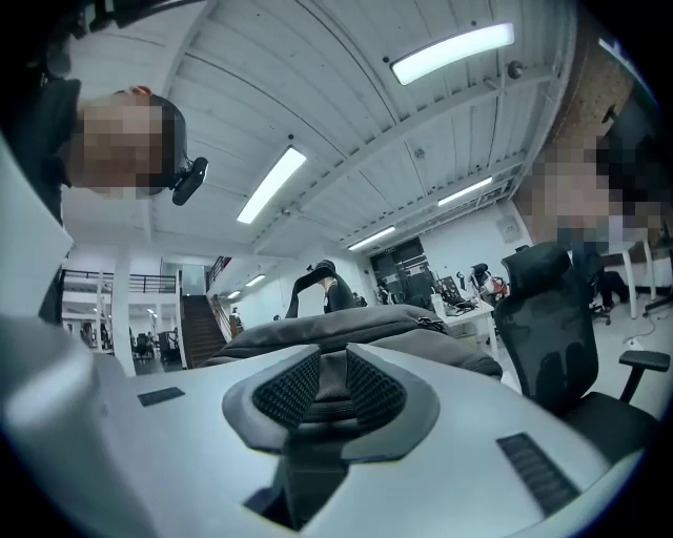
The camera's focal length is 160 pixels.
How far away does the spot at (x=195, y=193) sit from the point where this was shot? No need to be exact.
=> 1.6 metres.
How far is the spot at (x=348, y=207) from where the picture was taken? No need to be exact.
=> 3.0 metres.
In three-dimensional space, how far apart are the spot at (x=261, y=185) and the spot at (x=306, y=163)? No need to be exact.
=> 0.7 metres.
